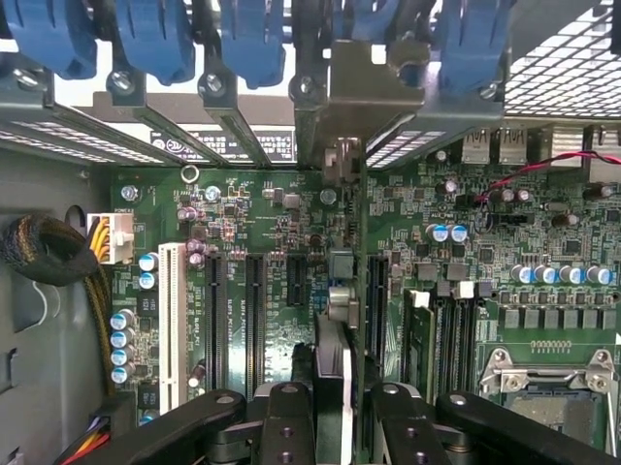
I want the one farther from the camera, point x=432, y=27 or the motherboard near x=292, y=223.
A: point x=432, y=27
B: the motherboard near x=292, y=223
B
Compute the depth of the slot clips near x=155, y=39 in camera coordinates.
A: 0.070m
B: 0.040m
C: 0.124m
A
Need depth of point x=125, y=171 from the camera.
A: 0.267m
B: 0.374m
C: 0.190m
C
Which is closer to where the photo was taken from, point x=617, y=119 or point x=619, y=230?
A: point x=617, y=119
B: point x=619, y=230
A
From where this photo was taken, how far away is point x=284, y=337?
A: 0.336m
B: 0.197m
B
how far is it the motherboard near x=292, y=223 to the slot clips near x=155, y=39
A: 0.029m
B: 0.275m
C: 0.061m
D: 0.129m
D
